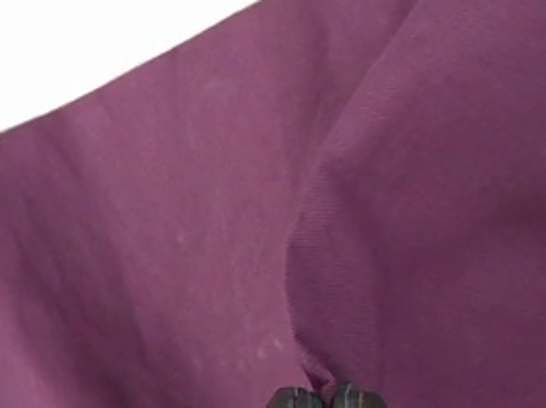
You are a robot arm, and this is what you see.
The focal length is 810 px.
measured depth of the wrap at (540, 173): 0.18 m
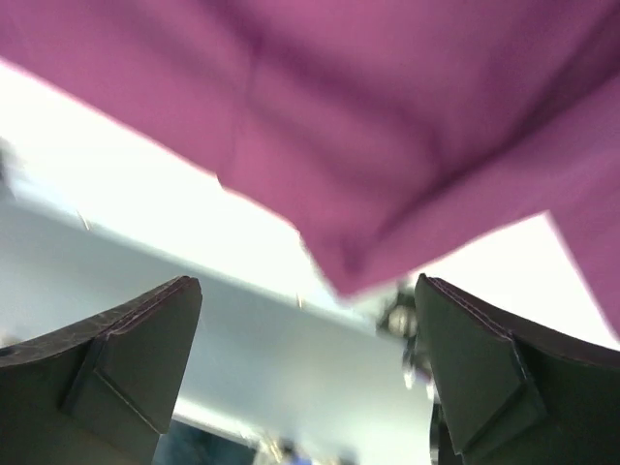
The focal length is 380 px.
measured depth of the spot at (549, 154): 0.23 m
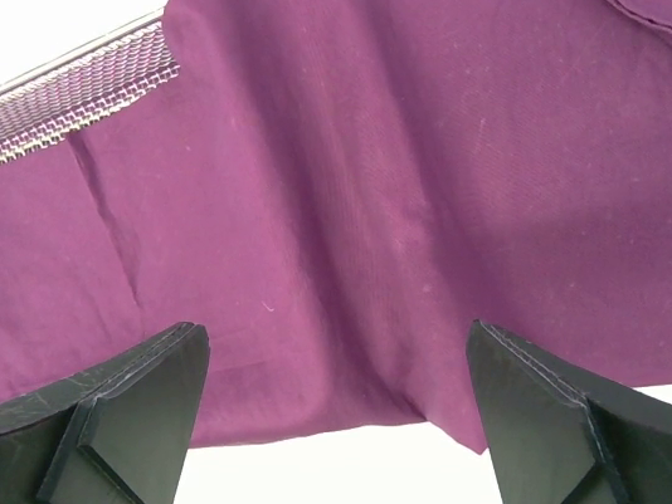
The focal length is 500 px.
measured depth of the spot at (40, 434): 0.07 m
